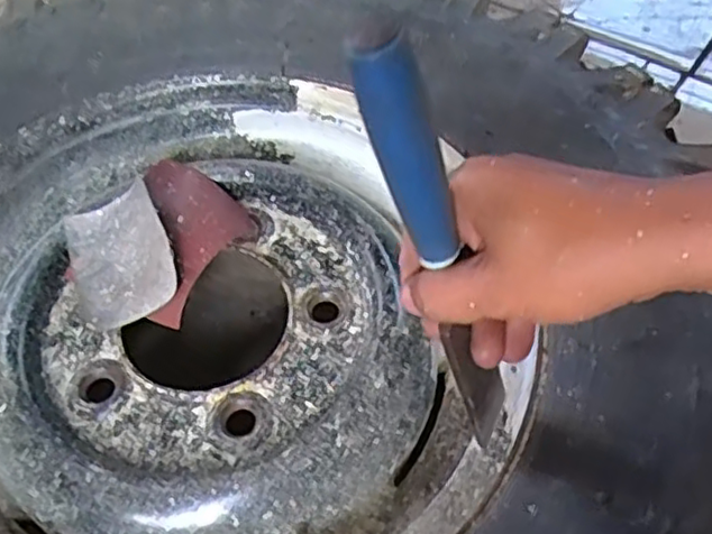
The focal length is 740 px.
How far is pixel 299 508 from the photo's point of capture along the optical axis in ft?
1.423

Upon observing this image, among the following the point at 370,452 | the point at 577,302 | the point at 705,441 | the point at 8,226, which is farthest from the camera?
the point at 8,226

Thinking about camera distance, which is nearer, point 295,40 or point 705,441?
point 705,441

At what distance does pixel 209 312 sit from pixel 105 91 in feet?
0.709

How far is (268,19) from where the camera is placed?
620mm

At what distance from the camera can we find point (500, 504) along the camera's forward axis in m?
0.400

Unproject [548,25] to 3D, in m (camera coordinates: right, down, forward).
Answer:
(0.160, -0.201, 0.619)

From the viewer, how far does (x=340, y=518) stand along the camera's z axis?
450 millimetres

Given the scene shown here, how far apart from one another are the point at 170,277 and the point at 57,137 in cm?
18.9

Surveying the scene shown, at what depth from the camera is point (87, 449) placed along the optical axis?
45.6 centimetres

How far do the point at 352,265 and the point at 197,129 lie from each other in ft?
0.650

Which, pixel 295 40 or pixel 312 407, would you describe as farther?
pixel 295 40

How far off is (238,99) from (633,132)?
0.312m

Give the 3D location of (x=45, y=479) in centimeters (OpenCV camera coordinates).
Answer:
(-18.3, 12.5, 43.8)

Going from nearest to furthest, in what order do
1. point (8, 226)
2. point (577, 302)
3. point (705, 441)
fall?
point (577, 302)
point (705, 441)
point (8, 226)

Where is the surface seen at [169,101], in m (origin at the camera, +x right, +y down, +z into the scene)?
(-0.155, -0.138, 0.618)

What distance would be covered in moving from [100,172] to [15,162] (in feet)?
0.213

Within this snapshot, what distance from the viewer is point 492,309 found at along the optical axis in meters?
0.300

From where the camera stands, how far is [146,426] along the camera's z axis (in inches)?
18.40

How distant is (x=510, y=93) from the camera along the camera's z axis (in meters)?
0.552

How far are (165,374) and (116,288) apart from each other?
0.546ft

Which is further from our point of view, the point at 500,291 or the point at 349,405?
the point at 349,405

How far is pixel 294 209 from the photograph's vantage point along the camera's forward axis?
0.563m
